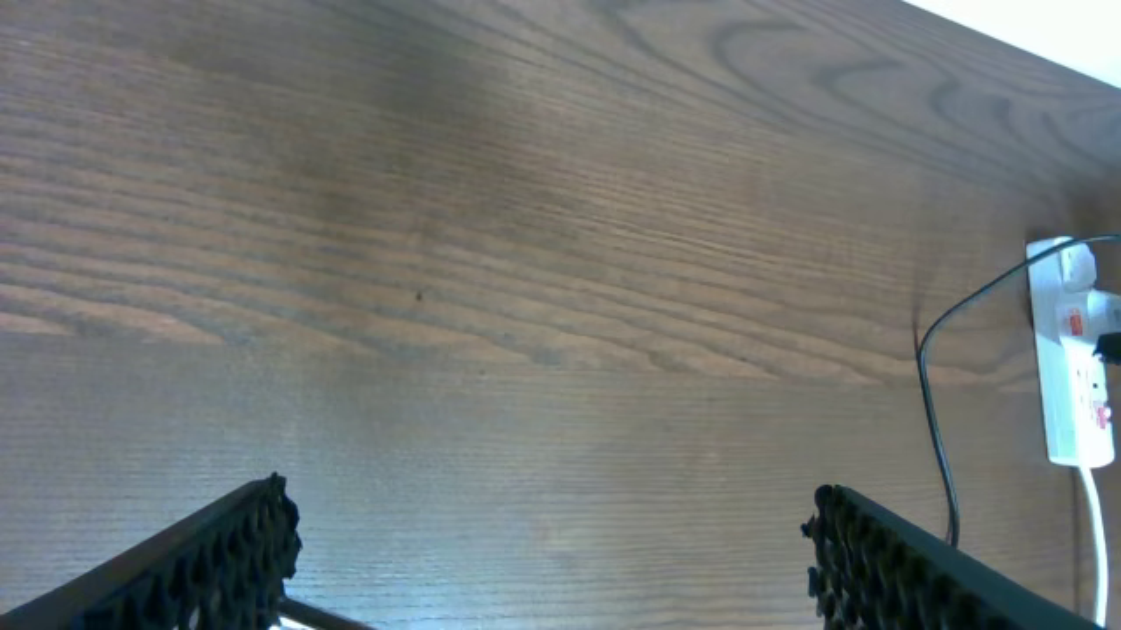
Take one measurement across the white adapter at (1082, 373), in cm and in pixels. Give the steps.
Physical size ≈ 19.4 cm
Edge pixels: (1070, 248), (1092, 465)
Apparent size = √((1092 − 1070)² + (465 − 248)²) = 218 px
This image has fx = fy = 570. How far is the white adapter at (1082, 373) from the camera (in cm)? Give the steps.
Distance = focal length × physical size / apparent size = 570 × 19.4 / 218 = 50.7 cm
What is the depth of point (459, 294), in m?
0.327
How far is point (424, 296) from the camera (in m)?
0.320
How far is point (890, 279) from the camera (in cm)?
46.3
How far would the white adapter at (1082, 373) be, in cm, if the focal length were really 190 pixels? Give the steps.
Distance = focal length × physical size / apparent size = 190 × 19.4 / 218 = 16.9 cm
